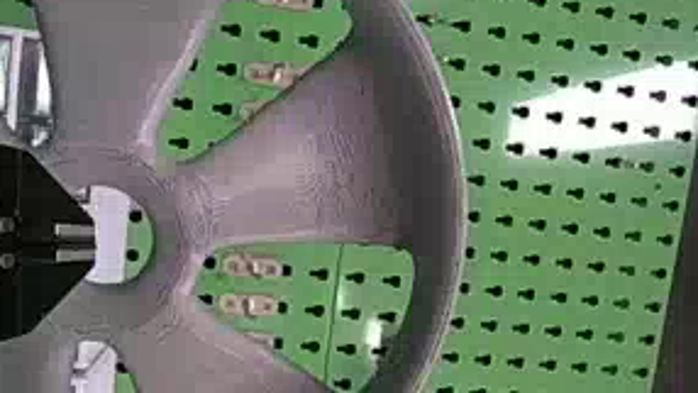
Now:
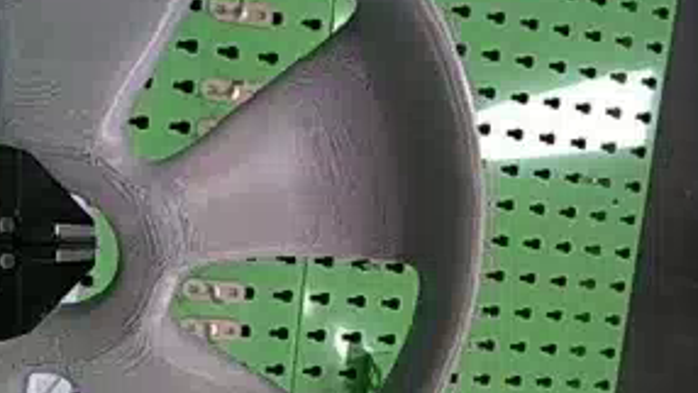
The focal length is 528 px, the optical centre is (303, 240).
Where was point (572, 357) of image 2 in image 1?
[609, 343]
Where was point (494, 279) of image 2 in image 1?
[530, 262]
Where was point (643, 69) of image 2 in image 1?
[690, 52]
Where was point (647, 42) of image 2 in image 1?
[696, 24]
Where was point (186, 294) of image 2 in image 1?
[226, 270]
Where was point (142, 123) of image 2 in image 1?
[187, 105]
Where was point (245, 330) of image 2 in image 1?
[281, 306]
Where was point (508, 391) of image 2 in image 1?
[540, 375]
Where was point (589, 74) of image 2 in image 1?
[633, 57]
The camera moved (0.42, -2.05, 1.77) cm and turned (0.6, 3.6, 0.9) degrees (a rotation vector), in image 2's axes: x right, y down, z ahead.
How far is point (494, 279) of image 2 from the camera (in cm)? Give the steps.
Same point in image 1: (530, 262)
Lens distortion: small
Corrected for the turn = (530, 262) rotated by (-0.6, -3.6, -0.9) degrees = (492, 264)
Disparity in y = 264 − 279 = -15 px
Pixels from centre = 264 − 240 = 24 px
Depth = (focal length × move down − pixels from centre × move ahead) / disparity = (528 × (-2.05) − 24 × 1.77) / (-15) = (-1082.4 − 42.48) / (-15) = -1124.88 / (-15) = 75.0 cm
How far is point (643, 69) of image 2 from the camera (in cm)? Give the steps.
Same point in image 1: (690, 52)
Lens distortion: small
Corrected for the turn = (690, 52) rotated by (-0.6, -3.6, -0.9) degrees = (637, 60)
Disparity in y = 60 − 69 = -9 px, too small to triangulate
Depth by eye ≈ 74.8 cm
